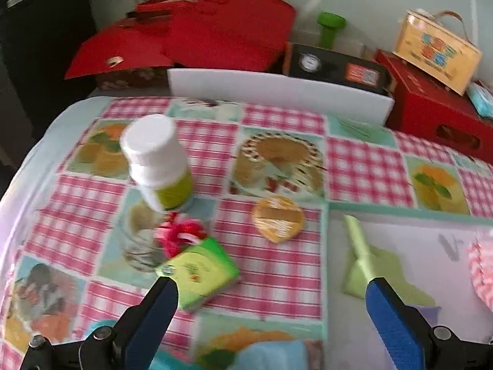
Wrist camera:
State which way the white-capped bottle must move sideways for it to be horizontally centred in the photo.
A: left
B: right
=> B
Direction check: does moving the white-capped bottle to the round orange disc mean going left or right in the image?
A: right
B: left
=> A
Looking at the gripper camera image, is the round orange disc wider than 3 inches?
A: Yes
B: No
=> B
Is the round orange disc to the right of the red-and-white scrunchie or to the left of it, in the image?
A: left
B: right
=> B
For the white-capped bottle to reach the red-and-white scrunchie, which vertical direction in the image does it need to move?
A: up
B: down
=> B
